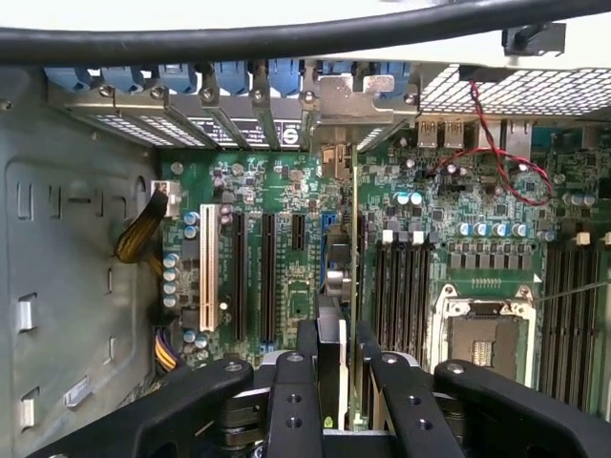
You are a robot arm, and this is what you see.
1. Point (504, 331) — depth? Answer in cm.
27.1 cm.
2. Say the depth of the green main board near (286, 191). Answer in cm.
26.3 cm.
3. How far into the scene is point (220, 149), counting from the camera? Answer in cm.
25.9 cm.
